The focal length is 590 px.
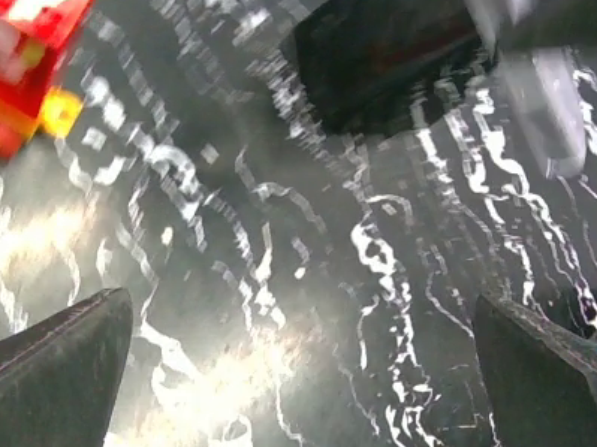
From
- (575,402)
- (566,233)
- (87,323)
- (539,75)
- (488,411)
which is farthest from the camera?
(566,233)

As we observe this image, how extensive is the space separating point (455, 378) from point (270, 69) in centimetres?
26.2

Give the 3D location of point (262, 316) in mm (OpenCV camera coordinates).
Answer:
(-22, 58, 366)

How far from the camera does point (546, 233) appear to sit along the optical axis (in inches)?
20.27

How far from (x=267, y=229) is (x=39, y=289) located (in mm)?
139

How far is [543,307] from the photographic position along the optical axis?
1.629 feet

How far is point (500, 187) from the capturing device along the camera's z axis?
1.629 feet

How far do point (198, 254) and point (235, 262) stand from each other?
0.02 metres

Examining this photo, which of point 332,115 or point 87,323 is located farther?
point 332,115

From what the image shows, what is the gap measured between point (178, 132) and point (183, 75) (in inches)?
1.49

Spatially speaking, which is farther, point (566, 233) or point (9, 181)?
point (566, 233)

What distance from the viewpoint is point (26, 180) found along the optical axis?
31.4 cm

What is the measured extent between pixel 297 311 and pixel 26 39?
0.22 m

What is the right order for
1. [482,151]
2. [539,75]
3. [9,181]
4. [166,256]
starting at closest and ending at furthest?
[539,75]
[9,181]
[166,256]
[482,151]

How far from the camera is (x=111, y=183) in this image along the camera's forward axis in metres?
0.34

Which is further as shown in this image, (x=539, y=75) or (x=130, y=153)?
(x=130, y=153)

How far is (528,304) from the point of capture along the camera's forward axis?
487 millimetres

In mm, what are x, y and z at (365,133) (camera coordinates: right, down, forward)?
(50, -66, 434)

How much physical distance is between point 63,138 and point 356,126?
20.6cm

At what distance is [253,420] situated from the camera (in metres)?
0.35

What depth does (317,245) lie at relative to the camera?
39.6 centimetres

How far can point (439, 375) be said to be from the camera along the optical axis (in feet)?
1.40

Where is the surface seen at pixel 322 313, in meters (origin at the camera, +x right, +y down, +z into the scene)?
(0.016, 0.060, 0.388)
